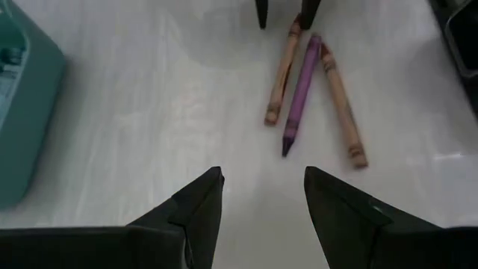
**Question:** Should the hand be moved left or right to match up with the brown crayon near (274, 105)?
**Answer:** right

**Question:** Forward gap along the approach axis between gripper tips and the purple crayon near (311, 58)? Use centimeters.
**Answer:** approximately 8.6 centimeters

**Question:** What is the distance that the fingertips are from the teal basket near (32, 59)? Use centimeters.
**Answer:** approximately 17.6 centimeters

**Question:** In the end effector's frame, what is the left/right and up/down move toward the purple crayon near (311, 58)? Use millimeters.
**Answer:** 40 millimeters to the right, 49 millimeters up

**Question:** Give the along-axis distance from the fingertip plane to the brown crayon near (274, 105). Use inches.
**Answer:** approximately 2.6 inches

